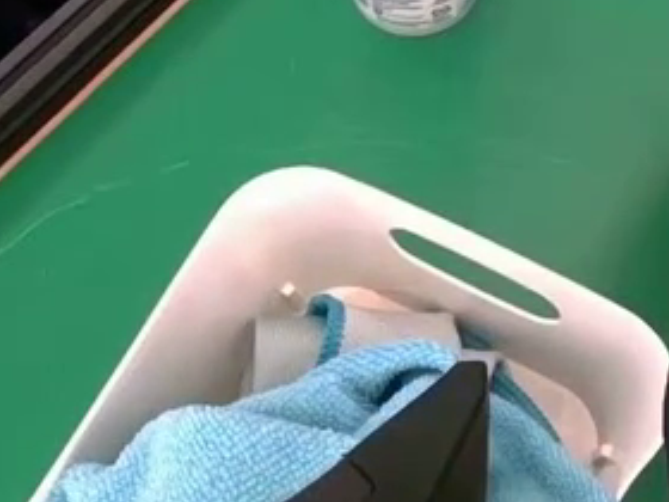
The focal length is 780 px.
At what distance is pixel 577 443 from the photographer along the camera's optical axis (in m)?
0.255

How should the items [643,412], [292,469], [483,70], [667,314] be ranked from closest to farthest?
1. [292,469]
2. [643,412]
3. [667,314]
4. [483,70]

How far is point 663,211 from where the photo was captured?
0.937 feet

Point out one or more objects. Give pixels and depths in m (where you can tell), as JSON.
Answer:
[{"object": "blue towel", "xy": [189, 486], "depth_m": 0.180}, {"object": "white tub", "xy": [426, 259]}]

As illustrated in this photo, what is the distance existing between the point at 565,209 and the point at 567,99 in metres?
0.050

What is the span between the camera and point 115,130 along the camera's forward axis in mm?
339

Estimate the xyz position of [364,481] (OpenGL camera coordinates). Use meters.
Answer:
(0.003, -0.021, -0.070)

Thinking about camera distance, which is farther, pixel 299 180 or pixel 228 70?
pixel 228 70

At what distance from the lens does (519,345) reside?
9.93 inches

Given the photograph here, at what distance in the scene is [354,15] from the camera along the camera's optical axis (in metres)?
0.343

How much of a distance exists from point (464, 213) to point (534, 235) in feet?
0.093

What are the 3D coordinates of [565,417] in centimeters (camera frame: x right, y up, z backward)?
(8.0, -5.8, -25.7)

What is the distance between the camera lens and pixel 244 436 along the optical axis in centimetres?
18.3

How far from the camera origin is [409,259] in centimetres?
23.8

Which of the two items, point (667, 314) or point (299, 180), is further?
point (667, 314)

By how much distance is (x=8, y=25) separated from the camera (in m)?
0.795

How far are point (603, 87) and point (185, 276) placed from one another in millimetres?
190

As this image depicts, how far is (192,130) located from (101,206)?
47 millimetres
